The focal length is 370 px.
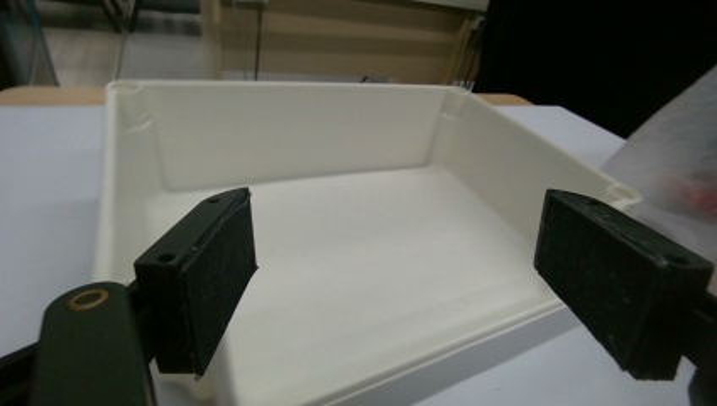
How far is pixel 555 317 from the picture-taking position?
0.25m

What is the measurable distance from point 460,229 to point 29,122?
399 mm

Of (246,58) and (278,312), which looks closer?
(278,312)

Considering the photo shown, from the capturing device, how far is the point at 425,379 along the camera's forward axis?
0.20 metres

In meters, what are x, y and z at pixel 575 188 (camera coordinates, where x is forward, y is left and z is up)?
(0.265, -0.158, 0.011)

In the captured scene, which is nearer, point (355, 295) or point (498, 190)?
point (355, 295)

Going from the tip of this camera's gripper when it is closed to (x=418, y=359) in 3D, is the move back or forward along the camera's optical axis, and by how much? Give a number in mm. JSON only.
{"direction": "forward", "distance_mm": 62}

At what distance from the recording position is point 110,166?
0.16m

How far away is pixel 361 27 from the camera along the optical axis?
1632 millimetres

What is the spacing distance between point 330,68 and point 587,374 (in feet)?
5.41

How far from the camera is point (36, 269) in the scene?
215mm

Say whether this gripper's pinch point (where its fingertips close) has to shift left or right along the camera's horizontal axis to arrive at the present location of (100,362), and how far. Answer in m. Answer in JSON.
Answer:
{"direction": "left", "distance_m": 0.045}

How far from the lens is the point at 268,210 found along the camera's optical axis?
0.28m

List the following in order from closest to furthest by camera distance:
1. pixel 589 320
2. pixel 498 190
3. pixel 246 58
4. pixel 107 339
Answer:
pixel 107 339 → pixel 589 320 → pixel 498 190 → pixel 246 58

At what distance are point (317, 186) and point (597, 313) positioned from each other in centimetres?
25.9

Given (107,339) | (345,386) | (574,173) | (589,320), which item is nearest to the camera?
(107,339)

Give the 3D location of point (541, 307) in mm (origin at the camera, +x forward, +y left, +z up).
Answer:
(215, -108, -61)

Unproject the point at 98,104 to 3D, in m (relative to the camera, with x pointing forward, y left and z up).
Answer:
(0.401, 0.287, 0.109)

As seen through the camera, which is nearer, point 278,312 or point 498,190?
point 278,312

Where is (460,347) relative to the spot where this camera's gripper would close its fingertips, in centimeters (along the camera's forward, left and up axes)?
(7.4, -4.3, -6.6)

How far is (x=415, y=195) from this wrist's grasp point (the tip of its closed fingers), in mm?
227

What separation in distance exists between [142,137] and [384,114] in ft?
0.64

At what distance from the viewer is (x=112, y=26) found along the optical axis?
249.0 centimetres

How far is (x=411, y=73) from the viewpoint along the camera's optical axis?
6.217ft

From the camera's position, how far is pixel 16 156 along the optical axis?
292mm

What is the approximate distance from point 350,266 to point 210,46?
4.941 feet

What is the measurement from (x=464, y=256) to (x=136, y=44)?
271.4 cm
